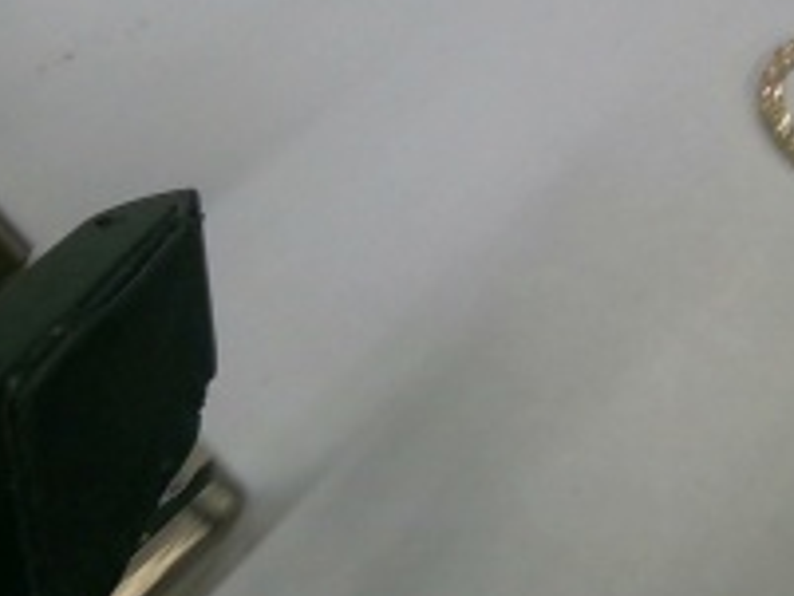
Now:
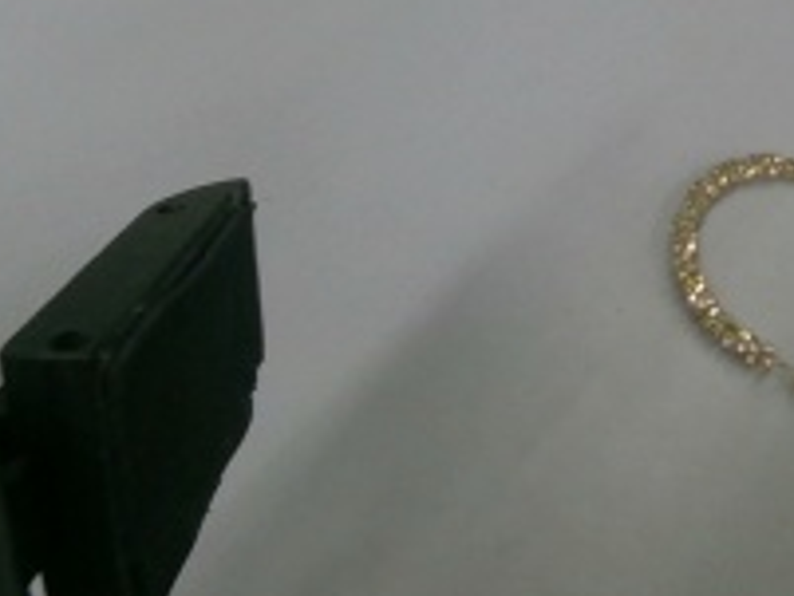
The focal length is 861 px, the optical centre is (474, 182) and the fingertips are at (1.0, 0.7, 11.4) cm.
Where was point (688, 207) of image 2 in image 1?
[773, 67]
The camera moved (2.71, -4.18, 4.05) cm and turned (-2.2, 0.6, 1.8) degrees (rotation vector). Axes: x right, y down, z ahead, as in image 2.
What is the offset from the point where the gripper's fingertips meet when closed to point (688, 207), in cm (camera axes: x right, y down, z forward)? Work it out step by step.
In image 1: (773, 67)
Lens distortion: small
Without the rotation = (773, 67) rotated by (2.2, -0.6, -1.8) degrees = (760, 24)
Disparity in y = 24 − 207 = -183 px
Pixels from centre = 24 − 182 = -158 px
Depth = (focal length × move down − pixels from centre × move ahead) / disparity = (861 × (-4.18) − (-158) × 4.05) / (-183) = (-3598.98 − (-639.9)) / (-183) = -2959.08 / (-183) = 16.2 cm
Right of the camera = (x − centre x) × depth / focal length = (688 − 474) × 16.2 / 861 = 4.0 cm
Down from the camera = (y − centre y) × depth / focal length = (207 − 182) × 16.2 / 861 = 0.5 cm
Offset = (right, down, depth) − fingertips = (4.0, 0.5, 16.2) − (1.0, 0.7, 11.4) = (3.0, -0.2, 4.8) cm
Between the fingers? no
